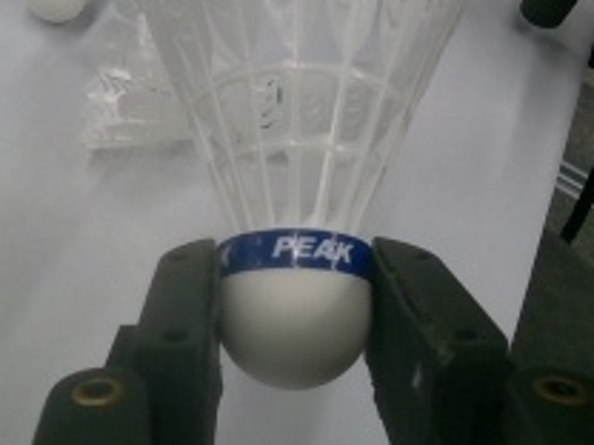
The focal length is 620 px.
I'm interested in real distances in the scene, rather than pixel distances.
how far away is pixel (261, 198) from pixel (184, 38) 2.8 centimetres
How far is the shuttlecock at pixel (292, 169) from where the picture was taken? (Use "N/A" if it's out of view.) 9.4 centimetres
